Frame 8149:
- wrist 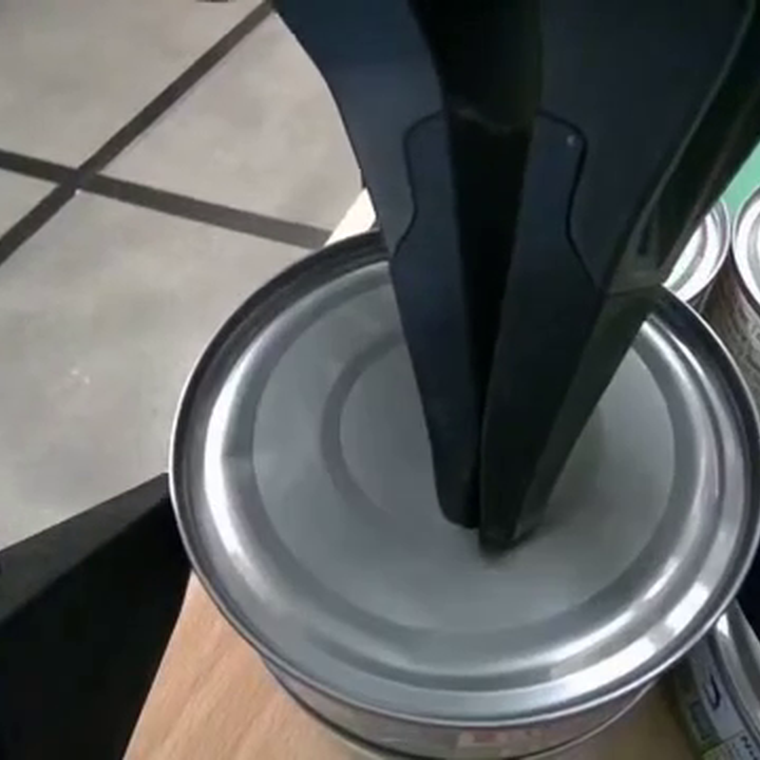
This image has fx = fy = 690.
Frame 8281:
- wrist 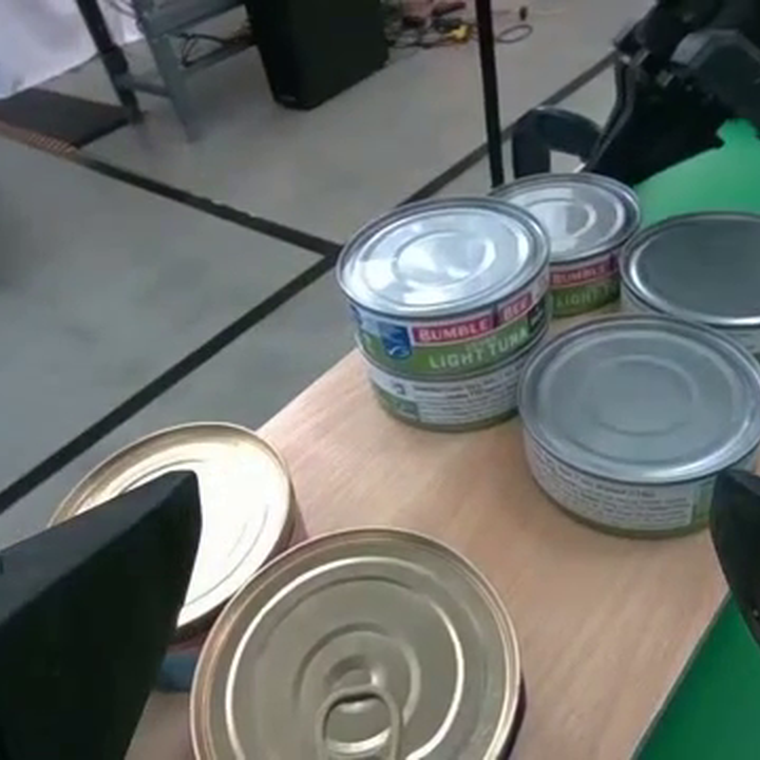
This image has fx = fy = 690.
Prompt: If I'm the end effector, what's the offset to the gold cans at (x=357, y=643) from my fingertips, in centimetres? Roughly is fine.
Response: 2 cm to the left, 7 cm down and 5 cm forward

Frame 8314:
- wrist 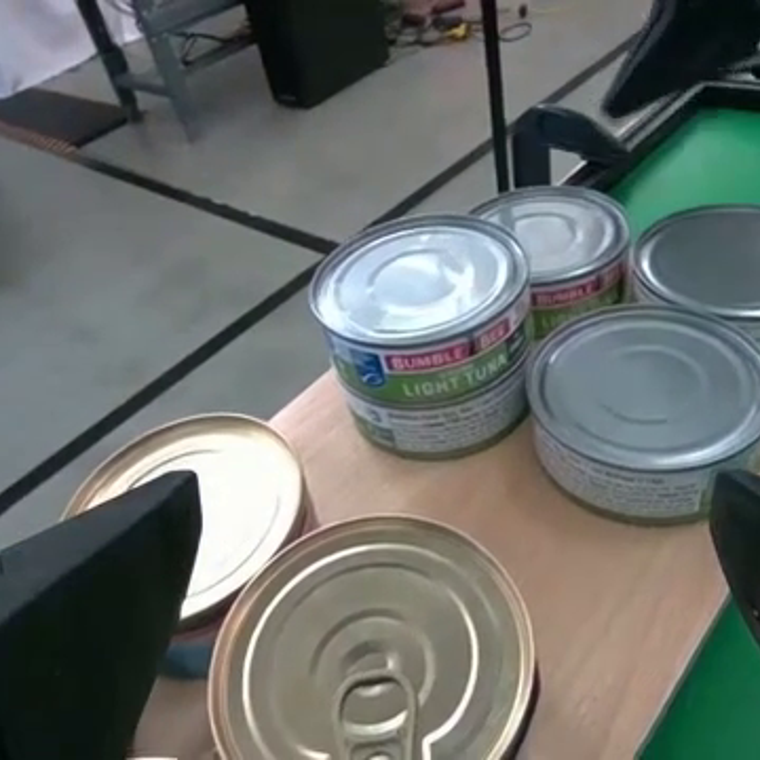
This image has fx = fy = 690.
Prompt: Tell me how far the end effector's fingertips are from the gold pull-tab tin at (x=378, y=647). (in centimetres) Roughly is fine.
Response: about 9 cm

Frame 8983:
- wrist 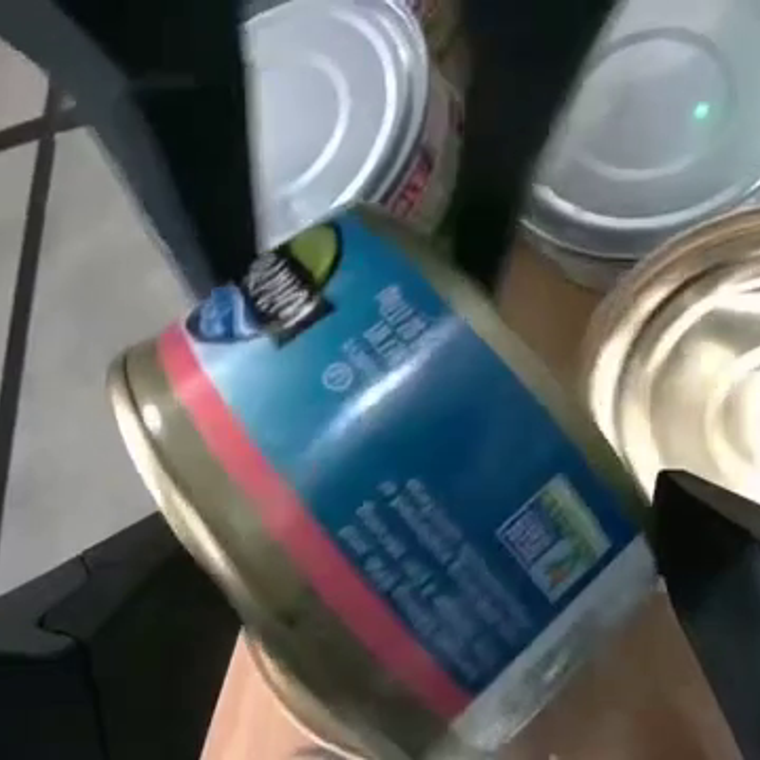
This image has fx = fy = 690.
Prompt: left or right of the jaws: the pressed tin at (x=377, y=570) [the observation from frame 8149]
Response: left

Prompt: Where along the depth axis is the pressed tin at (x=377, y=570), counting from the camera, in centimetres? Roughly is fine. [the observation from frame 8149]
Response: about 9 cm

